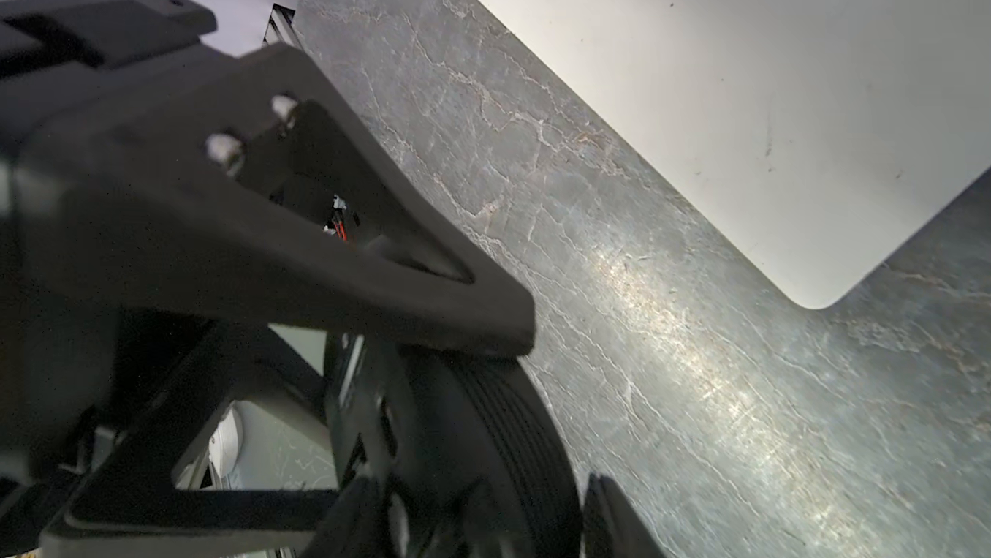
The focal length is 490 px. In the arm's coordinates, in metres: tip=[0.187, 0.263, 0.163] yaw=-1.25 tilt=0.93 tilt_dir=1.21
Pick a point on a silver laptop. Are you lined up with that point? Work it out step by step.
Silver laptop: at (822, 34)
Going straight down, the gripper lands at: (481, 511)
Offset right in the image ≈ 0.031 m
Offset up in the image ≈ 0.125 m
Image right, in the arm's axes = (cos(yaw), sin(yaw)) = (cos(-1.25), sin(-1.25)) = (0.315, -0.949)
Image up, in the arm's axes = (-sin(yaw), cos(yaw)) = (0.949, 0.315)
Move = offset right × image right + offset up × image up = 0.031 × (0.315, -0.949) + 0.125 × (0.949, 0.315) = (0.128, 0.010) m
Target = tip + move = (0.187, 0.263) + (0.128, 0.010) = (0.315, 0.273) m
Length of the move = √(0.128² + 0.010²) = 0.128 m
Lined up (within 0.02 m)? 0.128 ≥ 0.02, so no
